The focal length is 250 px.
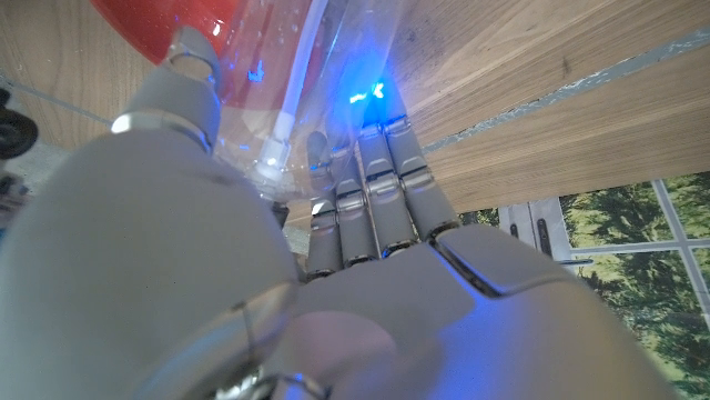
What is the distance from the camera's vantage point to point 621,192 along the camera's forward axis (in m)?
0.389

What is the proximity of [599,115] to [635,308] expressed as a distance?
264 mm

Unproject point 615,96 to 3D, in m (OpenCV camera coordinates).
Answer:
(0.266, -0.101, 0.249)

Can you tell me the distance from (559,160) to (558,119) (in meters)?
0.095

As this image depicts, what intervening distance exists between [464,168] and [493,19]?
0.749 feet

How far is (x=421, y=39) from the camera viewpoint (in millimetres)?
223

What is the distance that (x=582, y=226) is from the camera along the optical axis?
16.19 inches

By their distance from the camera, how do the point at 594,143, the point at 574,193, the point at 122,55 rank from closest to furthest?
the point at 122,55, the point at 594,143, the point at 574,193

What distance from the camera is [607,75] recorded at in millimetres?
231

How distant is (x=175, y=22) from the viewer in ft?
0.717

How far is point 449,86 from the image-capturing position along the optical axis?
0.864 ft

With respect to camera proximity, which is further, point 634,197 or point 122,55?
point 634,197

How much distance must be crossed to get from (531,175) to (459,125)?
0.179 metres

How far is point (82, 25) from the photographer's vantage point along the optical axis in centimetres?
25.4

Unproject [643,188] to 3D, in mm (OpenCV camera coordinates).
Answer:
(443, -24, 374)

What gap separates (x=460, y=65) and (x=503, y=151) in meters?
0.164

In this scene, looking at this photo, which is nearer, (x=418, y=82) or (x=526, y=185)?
(x=418, y=82)

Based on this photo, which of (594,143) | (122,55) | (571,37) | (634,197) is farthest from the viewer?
(634,197)

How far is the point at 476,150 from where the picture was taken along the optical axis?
1.173 feet

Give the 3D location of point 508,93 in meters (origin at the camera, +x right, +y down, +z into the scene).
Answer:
(0.168, -0.109, 0.262)

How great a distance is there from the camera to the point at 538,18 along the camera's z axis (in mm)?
197

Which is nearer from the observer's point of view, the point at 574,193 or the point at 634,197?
the point at 634,197

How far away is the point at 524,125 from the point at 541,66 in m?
0.081
